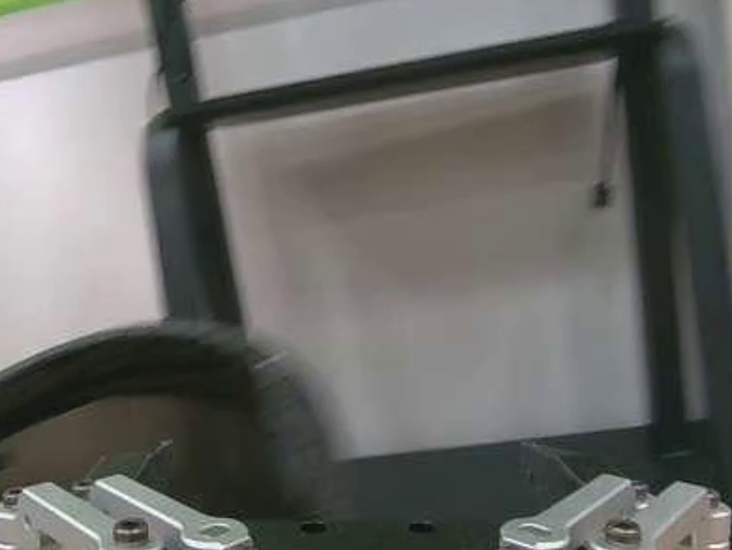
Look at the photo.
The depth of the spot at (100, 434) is 358 millimeters.
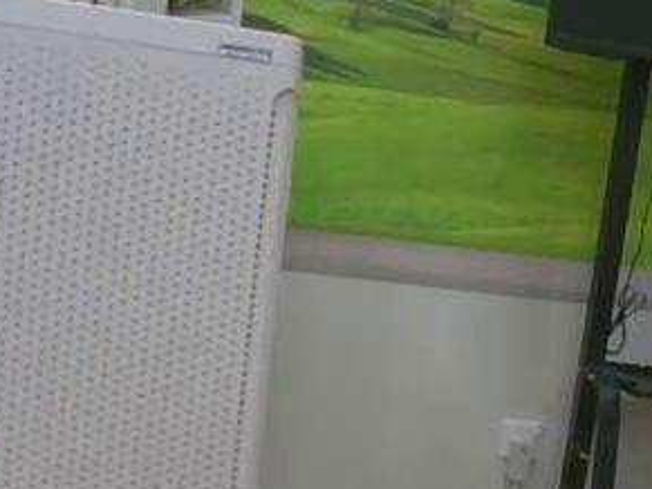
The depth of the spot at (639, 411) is 1778 millimeters.
